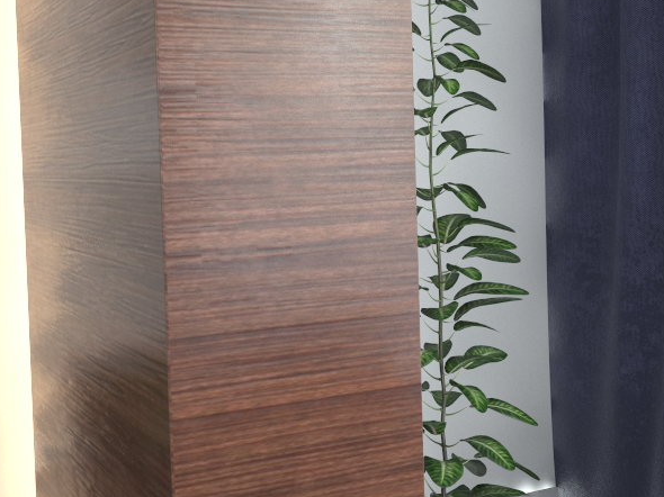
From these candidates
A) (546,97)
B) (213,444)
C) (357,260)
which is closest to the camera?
(213,444)

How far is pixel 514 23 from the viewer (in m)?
3.08

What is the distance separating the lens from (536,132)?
3143mm

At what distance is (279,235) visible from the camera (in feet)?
5.19

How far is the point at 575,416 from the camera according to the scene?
3.15 m

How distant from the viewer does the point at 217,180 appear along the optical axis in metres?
1.53

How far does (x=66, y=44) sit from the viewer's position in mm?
1934

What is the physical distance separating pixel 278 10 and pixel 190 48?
0.53 ft

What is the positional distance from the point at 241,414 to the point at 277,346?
0.12m

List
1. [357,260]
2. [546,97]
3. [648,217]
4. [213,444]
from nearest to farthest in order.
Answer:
[213,444]
[357,260]
[648,217]
[546,97]

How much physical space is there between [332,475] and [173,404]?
310 mm

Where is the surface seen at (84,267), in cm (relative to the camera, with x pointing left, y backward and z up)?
(48, -191, -4)

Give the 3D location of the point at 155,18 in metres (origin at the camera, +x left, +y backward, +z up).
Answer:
(0.26, -1.46, 0.34)

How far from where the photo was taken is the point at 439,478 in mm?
2197

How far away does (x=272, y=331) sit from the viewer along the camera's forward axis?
1589mm

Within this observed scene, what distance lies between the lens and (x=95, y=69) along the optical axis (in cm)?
177

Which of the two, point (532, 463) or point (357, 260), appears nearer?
point (357, 260)

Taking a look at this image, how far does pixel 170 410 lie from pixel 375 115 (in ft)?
1.91

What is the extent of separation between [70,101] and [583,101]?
1647 mm

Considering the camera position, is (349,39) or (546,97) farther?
(546,97)

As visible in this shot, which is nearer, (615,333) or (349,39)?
(349,39)

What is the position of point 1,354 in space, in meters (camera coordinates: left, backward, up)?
(0.84, -2.52, -0.27)

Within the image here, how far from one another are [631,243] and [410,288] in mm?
1345
